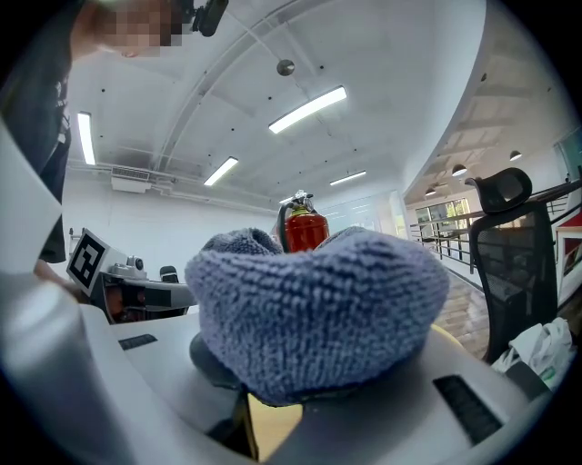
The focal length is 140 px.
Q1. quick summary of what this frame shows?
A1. A wrist-camera view of a bunched blue-grey cloth between gripper jaws in a bright white room, with a red fire extinguisher behind it, a person at the left and a black mesh chair at the right.

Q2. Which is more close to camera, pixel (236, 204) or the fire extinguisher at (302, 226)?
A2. the fire extinguisher at (302, 226)

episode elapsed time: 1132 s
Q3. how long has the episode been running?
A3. The episode has been running for 1132 s.

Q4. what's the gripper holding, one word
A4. Cloth

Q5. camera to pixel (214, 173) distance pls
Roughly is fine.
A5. 2.7 metres

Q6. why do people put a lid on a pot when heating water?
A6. To boil it faster

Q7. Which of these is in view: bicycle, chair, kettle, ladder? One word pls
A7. Chair

